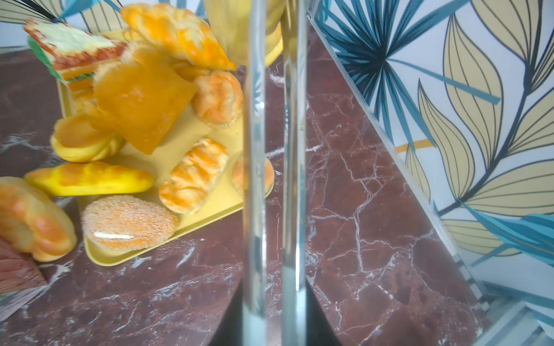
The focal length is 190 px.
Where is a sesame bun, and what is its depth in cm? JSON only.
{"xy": [126, 221], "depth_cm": 23.4}
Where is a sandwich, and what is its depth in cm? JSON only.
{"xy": [69, 50], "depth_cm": 27.6}
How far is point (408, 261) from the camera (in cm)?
32.5
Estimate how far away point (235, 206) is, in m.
0.308
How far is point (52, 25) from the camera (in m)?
0.303
